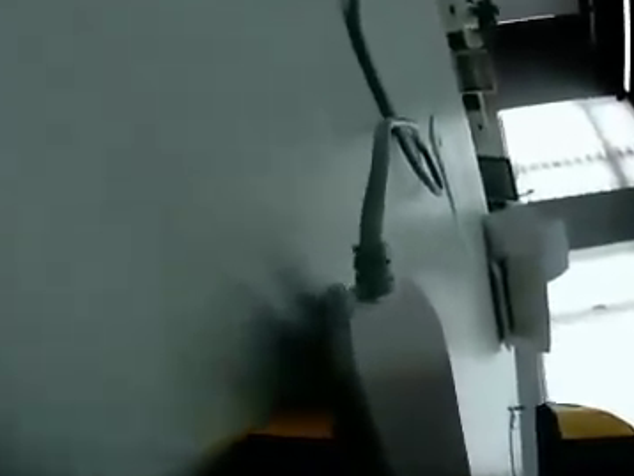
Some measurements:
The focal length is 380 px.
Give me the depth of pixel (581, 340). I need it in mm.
2091

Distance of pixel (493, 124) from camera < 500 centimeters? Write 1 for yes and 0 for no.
1

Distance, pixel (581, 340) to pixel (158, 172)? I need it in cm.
285.5

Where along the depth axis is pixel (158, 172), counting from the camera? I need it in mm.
80

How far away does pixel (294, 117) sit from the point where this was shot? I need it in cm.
13.9

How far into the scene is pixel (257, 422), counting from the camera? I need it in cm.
9.3

